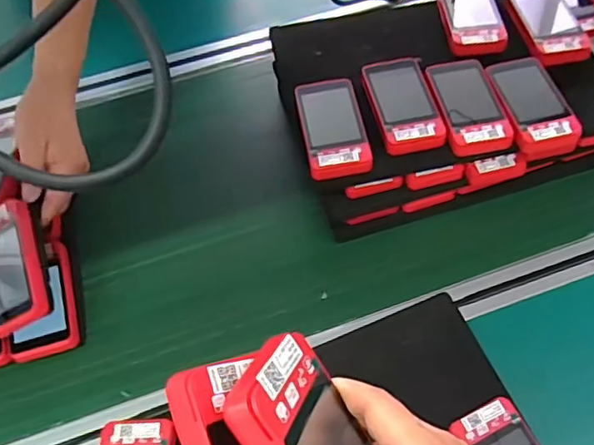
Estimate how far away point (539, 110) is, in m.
0.587
